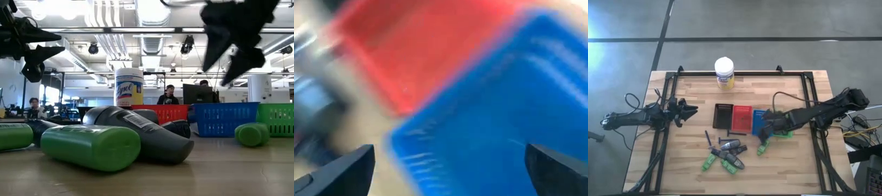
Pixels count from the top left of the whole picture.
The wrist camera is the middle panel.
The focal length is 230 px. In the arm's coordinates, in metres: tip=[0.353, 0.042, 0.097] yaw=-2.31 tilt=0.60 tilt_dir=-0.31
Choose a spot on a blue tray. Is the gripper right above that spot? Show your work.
Blue tray: at (518, 126)
Where the gripper would land: (478, 158)
Gap right in the picture ≈ 0.037 m
Gap up in the picture ≈ 0.029 m
Picture right, in the arm's axes = (cos(yaw), sin(yaw)) = (cos(-2.31), sin(-2.31)) = (-0.674, -0.739)
Picture up, in the arm's axes = (-sin(yaw), cos(yaw)) = (0.739, -0.674)
Move = gap right * picture right + gap up * picture up = 0.037 * (-0.674, -0.739) + 0.029 * (0.739, -0.674) = (-0.004, -0.047) m
Target = tip + move = (0.353, 0.042) + (-0.004, -0.047) = (0.349, -0.005) m
Distance to move = sqrt((-0.004)^2 + (-0.047)^2) = 0.047 m
Lined up (within 0.02 m)? 0.047 >= 0.02, so no
